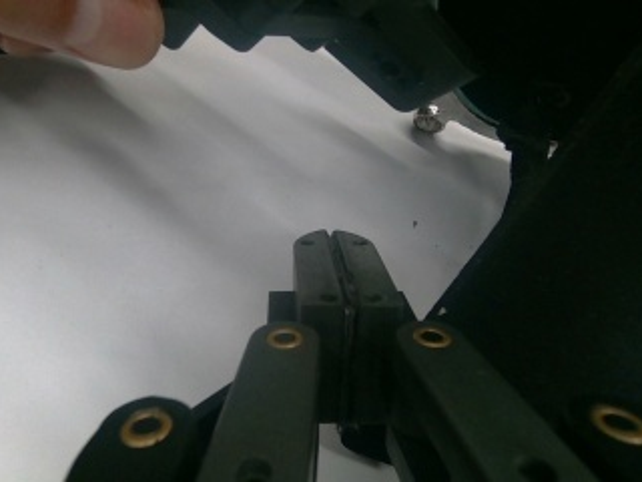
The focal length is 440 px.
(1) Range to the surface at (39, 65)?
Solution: Roughly 5.8 inches.
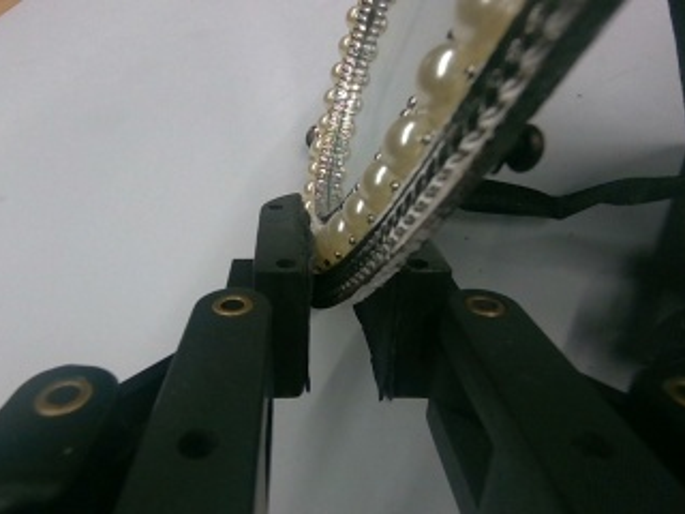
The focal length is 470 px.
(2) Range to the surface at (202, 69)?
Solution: Roughly 8.1 inches.
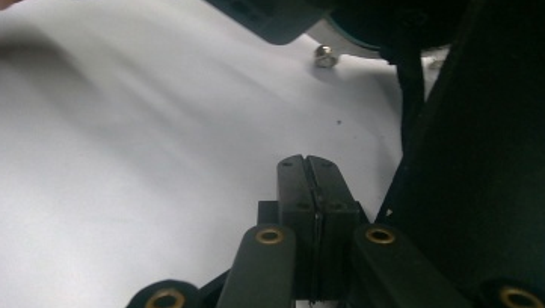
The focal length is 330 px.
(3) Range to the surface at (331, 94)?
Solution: Roughly 5.9 inches.
